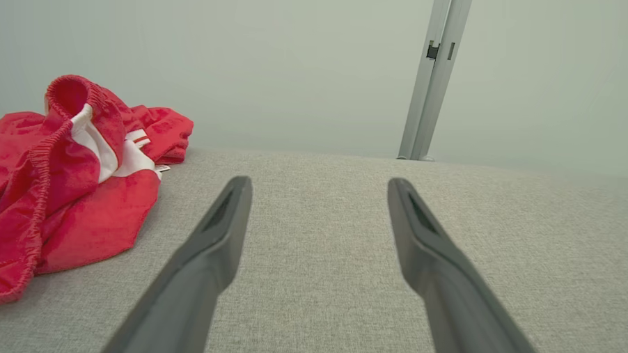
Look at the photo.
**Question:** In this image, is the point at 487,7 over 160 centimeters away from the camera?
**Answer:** No

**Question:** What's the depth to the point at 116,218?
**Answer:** 27.0 centimeters

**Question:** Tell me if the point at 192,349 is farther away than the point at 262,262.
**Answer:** No

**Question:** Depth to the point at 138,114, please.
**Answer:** 39.9 centimeters

